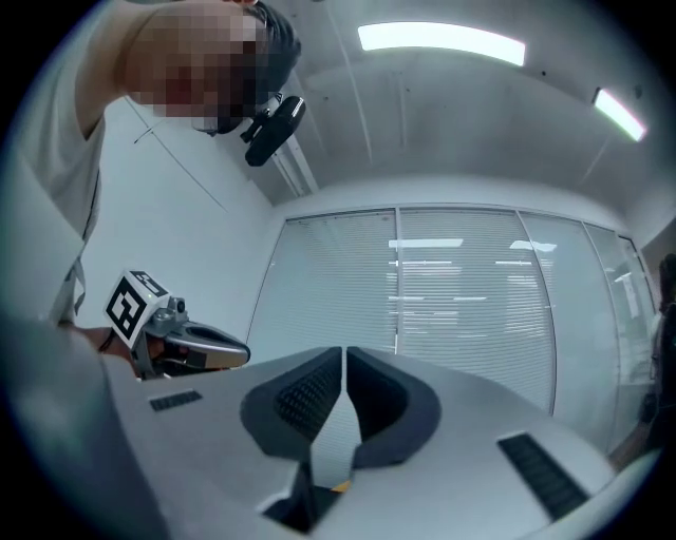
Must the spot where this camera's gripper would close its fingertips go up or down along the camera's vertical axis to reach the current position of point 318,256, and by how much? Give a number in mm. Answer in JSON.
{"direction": "up", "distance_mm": 158}

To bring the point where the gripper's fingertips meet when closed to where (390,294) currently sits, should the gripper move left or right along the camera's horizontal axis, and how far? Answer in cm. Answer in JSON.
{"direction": "right", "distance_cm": 30.7}

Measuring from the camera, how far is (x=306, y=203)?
156.9 cm

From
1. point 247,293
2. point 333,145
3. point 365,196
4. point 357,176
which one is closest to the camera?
point 247,293

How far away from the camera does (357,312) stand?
0.965m

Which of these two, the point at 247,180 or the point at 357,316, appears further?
the point at 247,180

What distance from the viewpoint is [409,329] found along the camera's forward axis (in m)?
0.839

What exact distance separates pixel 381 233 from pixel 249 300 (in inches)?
46.66

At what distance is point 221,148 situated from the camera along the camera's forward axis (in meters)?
1.040

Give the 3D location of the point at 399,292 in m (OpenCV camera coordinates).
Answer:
(0.356, 0.138, 0.943)

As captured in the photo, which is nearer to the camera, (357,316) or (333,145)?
(357,316)

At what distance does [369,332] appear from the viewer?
0.895m

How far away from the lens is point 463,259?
91.0 cm

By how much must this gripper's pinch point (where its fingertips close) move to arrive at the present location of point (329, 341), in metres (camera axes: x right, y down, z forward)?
(-0.072, 0.383, 0.824)

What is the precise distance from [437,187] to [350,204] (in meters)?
0.815

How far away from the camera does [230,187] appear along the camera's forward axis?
1203 mm

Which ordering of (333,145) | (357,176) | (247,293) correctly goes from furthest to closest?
(333,145)
(357,176)
(247,293)

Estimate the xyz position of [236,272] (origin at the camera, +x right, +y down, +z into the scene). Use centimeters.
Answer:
(-94.0, 2.1, 127.0)

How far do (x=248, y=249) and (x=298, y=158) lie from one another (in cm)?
98.4

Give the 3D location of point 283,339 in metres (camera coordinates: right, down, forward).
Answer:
(-0.397, 0.470, 1.005)

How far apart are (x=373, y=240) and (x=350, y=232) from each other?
208 millimetres

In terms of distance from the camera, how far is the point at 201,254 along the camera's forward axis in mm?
974

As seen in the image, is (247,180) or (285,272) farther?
(247,180)

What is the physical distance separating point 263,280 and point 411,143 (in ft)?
7.464

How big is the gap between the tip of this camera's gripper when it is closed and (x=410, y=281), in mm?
958

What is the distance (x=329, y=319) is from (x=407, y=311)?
484 mm

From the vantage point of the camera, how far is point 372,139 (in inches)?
65.57
